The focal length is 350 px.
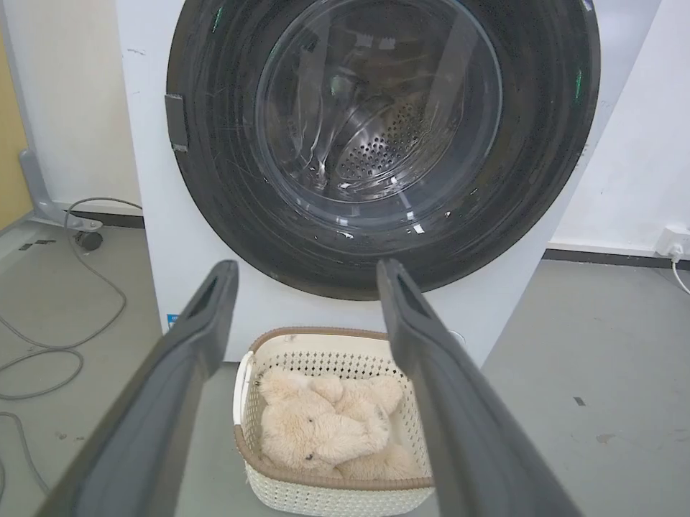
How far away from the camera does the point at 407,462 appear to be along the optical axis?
1.708ft

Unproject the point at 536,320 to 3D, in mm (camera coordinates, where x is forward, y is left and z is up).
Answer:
(939, -490, -161)

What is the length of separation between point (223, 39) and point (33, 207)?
3.014 feet

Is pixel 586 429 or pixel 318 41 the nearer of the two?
pixel 318 41

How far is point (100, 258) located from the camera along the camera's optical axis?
0.89 meters

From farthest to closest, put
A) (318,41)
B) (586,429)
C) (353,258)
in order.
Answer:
(586,429) → (353,258) → (318,41)

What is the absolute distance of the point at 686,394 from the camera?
0.79 m

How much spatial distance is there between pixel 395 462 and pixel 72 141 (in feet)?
3.57

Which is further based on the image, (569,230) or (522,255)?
(569,230)

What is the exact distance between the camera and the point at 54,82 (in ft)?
2.62

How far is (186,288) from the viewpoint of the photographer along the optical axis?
21.13 inches

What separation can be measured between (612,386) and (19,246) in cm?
150.6

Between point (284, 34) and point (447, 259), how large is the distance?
359 millimetres

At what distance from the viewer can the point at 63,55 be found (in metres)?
0.77

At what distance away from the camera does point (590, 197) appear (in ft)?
3.63

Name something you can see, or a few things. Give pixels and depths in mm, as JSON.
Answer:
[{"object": "door", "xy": [382, 128], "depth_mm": 482}]

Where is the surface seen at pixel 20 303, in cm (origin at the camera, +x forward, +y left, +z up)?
(71.3, 72.8, -10.3)

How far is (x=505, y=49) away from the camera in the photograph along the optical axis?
0.40m
